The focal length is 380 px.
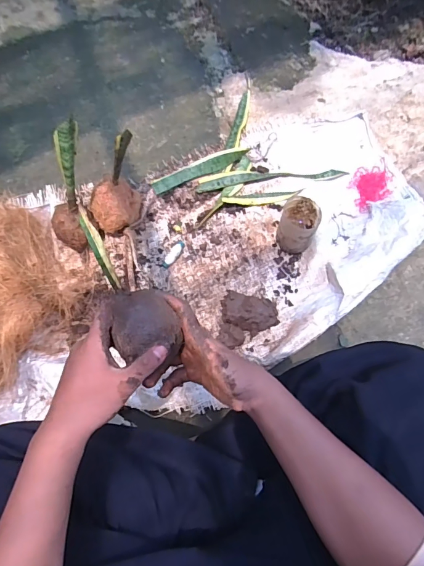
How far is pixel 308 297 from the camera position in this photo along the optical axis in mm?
703

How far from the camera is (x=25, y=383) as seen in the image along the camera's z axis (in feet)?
2.169

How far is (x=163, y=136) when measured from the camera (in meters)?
0.826

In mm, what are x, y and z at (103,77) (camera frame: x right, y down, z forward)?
(-250, -473, 871)

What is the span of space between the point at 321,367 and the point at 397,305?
0.316 meters

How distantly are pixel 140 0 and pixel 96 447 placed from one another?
1037 millimetres

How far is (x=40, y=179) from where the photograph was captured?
2.665 feet

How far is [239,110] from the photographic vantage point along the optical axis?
83.7cm

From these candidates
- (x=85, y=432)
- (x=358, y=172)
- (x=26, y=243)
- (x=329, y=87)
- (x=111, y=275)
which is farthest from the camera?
(x=329, y=87)

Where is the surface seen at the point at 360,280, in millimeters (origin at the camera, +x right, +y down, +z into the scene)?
(257, -5, 655)

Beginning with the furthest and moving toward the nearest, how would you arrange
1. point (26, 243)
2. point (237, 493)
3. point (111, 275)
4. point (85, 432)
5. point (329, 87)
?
point (329, 87)
point (26, 243)
point (237, 493)
point (111, 275)
point (85, 432)

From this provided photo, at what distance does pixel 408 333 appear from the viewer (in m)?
0.684

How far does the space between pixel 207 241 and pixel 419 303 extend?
41.3 centimetres

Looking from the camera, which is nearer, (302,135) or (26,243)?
(26,243)

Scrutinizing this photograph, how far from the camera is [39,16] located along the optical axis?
3.149 ft

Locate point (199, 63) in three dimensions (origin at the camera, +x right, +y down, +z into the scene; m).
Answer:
(-0.028, -0.514, 0.888)

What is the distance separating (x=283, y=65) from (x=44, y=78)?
558mm

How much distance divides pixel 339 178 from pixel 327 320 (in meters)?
0.305

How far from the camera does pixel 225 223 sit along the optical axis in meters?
0.758

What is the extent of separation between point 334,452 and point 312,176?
1.812 feet

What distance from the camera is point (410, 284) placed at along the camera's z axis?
70.9cm

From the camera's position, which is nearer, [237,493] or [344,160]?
[237,493]

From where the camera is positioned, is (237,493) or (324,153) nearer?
(237,493)
